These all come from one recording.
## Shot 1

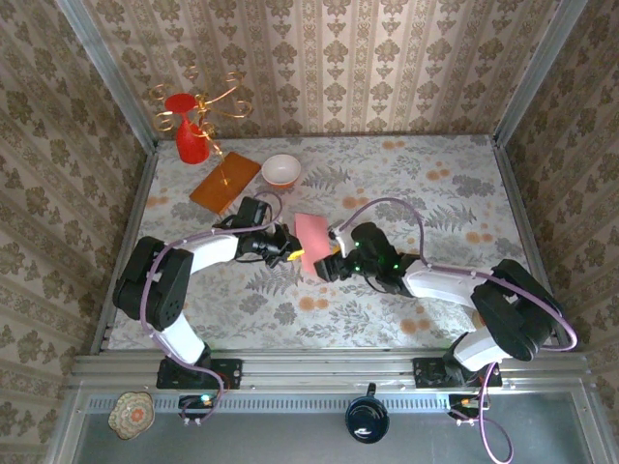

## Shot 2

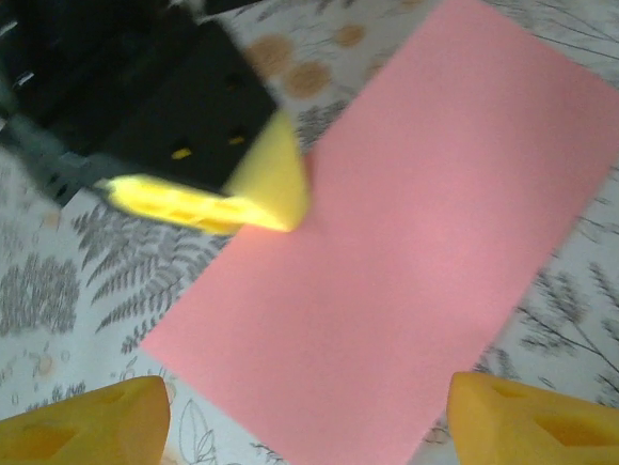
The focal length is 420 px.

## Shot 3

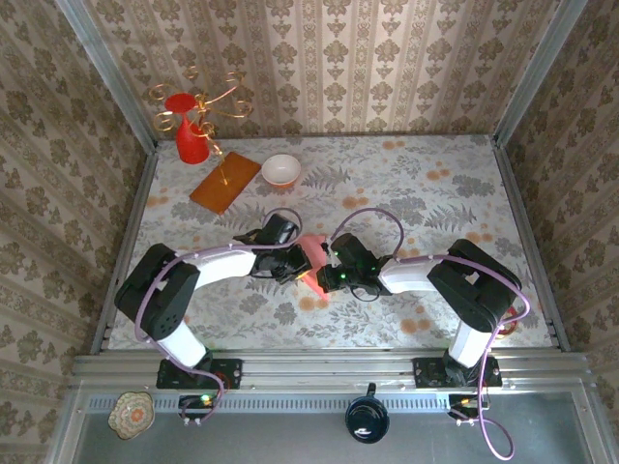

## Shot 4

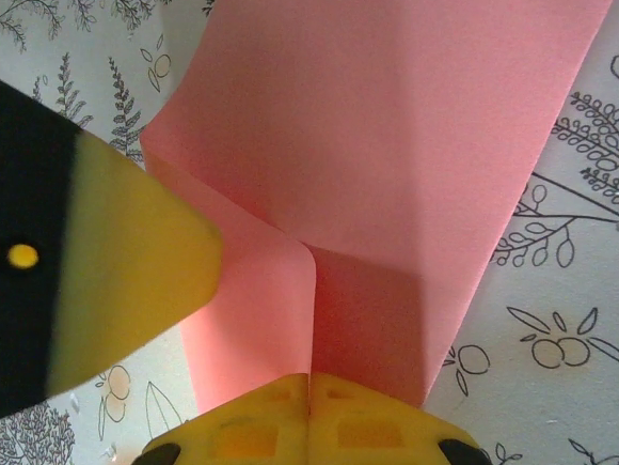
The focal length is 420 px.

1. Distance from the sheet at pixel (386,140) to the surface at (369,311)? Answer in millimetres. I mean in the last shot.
37 mm
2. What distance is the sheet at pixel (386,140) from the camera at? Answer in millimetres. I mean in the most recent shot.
91 mm
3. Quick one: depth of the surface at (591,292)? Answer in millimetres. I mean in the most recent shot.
72 mm
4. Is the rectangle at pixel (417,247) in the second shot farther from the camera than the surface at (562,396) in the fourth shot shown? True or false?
True
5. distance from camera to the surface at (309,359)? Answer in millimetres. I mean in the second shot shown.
143 mm
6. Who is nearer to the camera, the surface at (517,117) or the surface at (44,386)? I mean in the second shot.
The surface at (517,117)
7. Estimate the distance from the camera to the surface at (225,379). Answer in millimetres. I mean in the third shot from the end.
135 mm
